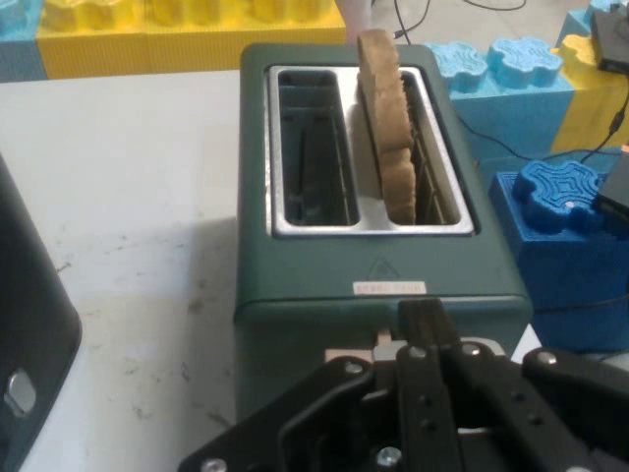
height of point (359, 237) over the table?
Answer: 15.6cm
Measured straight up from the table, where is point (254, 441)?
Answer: 23.9cm
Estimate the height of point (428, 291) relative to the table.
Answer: 15.6cm
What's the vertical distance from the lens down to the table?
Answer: 34.6cm
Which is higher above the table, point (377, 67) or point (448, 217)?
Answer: point (377, 67)
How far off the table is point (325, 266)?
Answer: 15.6cm
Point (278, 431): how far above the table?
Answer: 23.8cm
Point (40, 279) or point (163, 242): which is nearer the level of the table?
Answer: point (163, 242)
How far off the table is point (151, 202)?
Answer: 0.0cm
